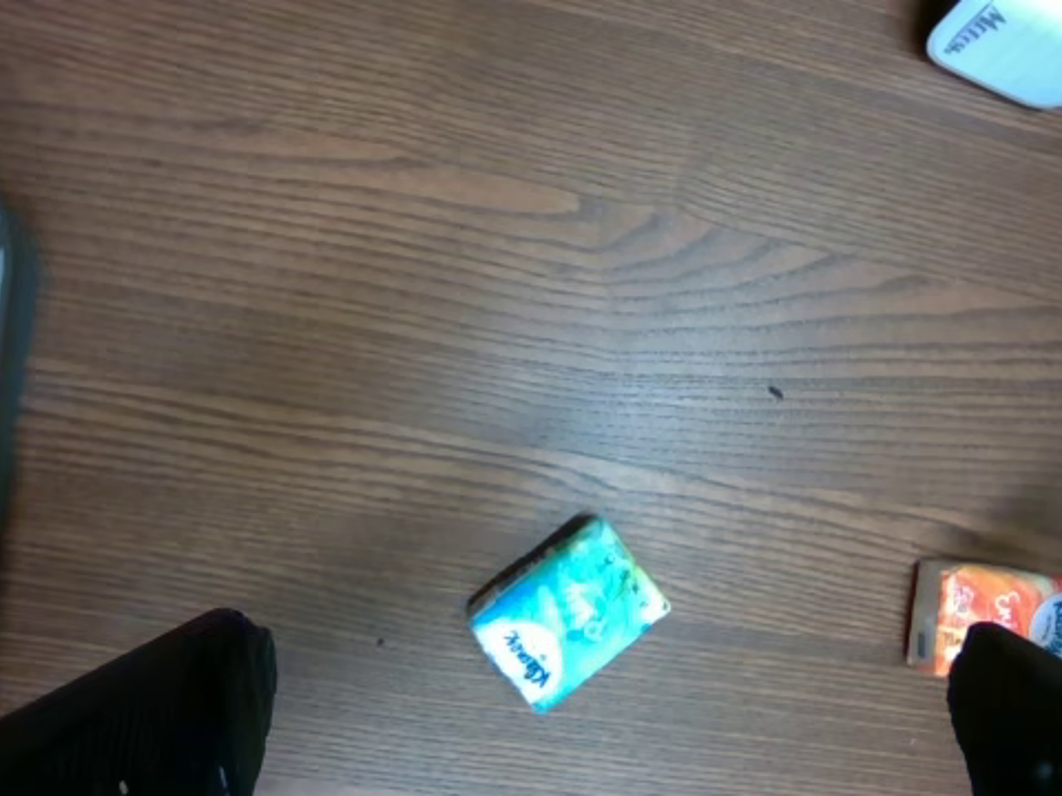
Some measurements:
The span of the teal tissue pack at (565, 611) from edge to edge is 7.5 cm.
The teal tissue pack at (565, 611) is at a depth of 31.0 cm.
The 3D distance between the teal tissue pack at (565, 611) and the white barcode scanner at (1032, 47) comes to 34.6 cm.
